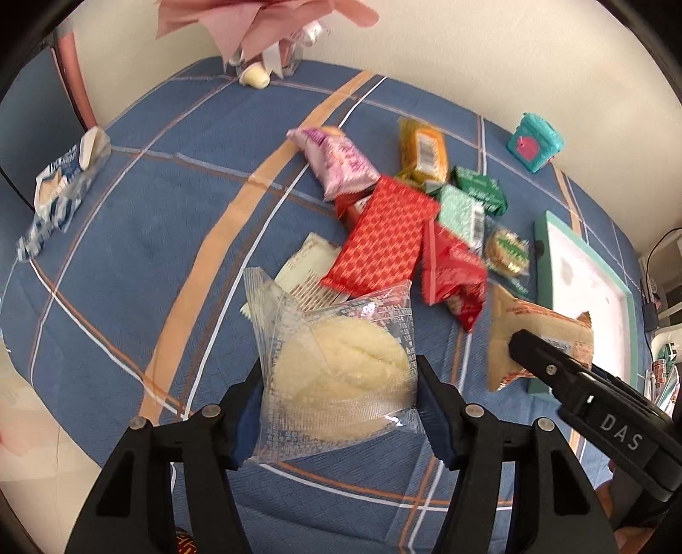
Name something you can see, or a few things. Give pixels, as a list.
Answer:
- clear-wrapped bun [337,375]

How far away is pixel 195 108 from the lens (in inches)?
11.12

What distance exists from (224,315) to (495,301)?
191 mm

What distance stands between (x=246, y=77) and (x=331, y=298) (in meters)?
0.389

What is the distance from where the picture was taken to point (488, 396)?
19.0cm

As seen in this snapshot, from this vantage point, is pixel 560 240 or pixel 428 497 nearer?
pixel 428 497

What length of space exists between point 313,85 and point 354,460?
487 mm

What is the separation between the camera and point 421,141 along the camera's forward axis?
236mm

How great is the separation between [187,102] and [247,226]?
0.309 meters

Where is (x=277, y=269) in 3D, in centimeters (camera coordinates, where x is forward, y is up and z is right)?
(20.6, 1.9, -5.0)

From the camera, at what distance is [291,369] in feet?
0.319

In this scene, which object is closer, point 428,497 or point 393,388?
point 393,388

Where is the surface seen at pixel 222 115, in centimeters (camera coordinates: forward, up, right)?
(27.6, 24.7, -16.4)

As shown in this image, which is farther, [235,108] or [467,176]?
[235,108]

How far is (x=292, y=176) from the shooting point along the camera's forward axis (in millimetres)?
243

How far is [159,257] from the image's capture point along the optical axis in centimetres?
19.5

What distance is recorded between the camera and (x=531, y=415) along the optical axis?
186 millimetres

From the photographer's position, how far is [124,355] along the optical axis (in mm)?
161
